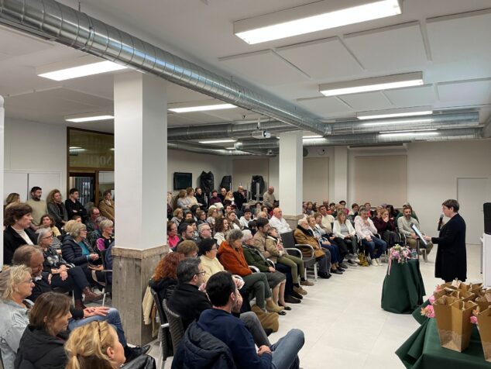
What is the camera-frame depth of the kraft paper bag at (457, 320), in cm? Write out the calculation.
Opposite edges: (454, 297), (454, 351)
Real size across the line of sight ≈ 29.2 cm
Size in pixels = 351 - 297 = 54 px
Focal length ≈ 360 px
Depth = focal length · real size / size in pixels = 360 · 29.2 / 54 = 194.7 cm
